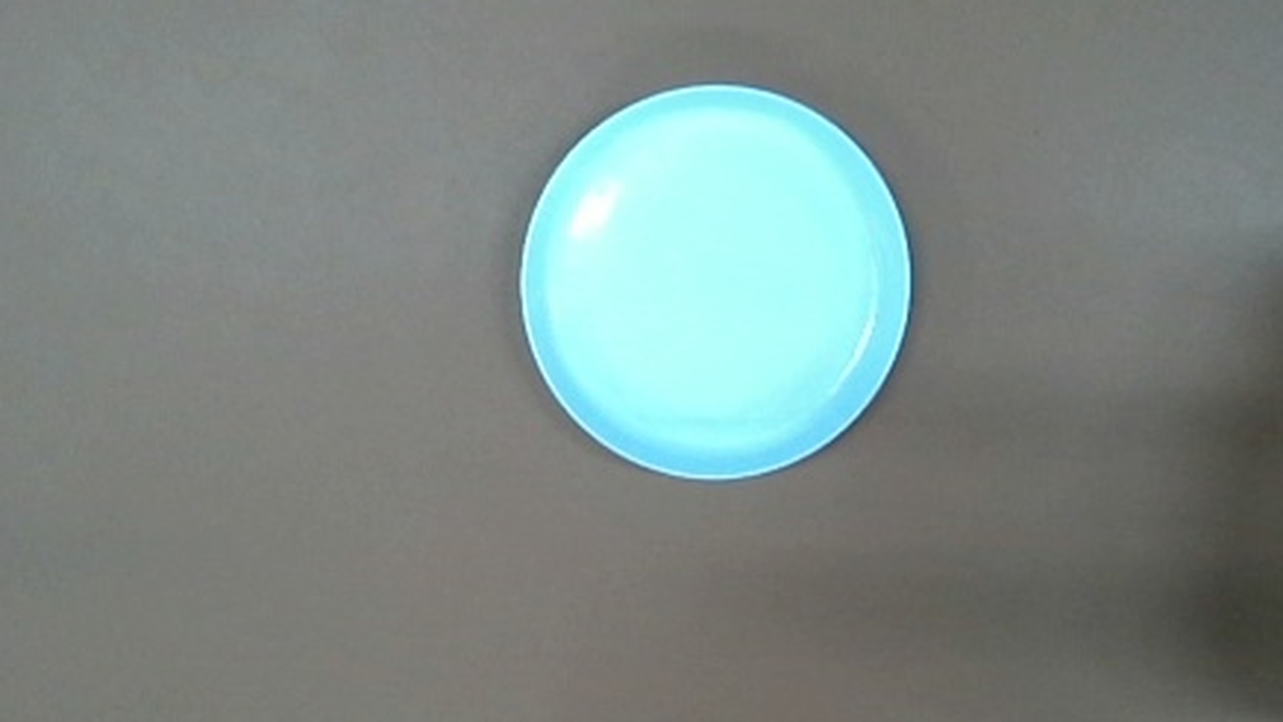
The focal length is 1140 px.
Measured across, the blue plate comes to 186 millimeters.
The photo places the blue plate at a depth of 555 millimeters.
